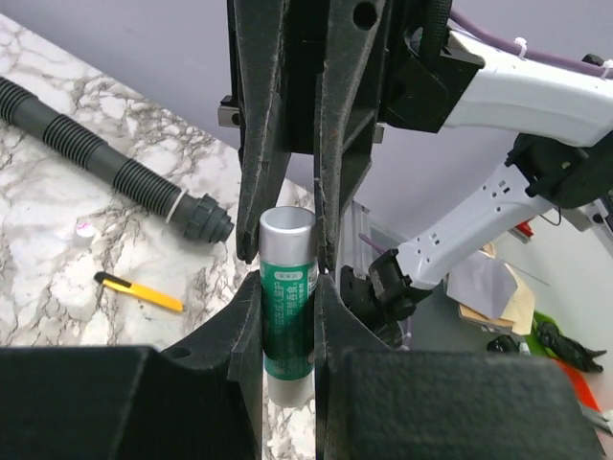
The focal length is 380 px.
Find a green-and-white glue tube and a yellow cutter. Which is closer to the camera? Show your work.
Green-and-white glue tube: at (288, 243), depth ≈ 11.3 cm
Yellow cutter: at (107, 280), depth ≈ 42.4 cm
Comparison: 11.3 < 42.4
Closer to the camera: green-and-white glue tube
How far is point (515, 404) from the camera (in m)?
0.031
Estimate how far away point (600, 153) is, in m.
0.341
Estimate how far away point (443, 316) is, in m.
0.788
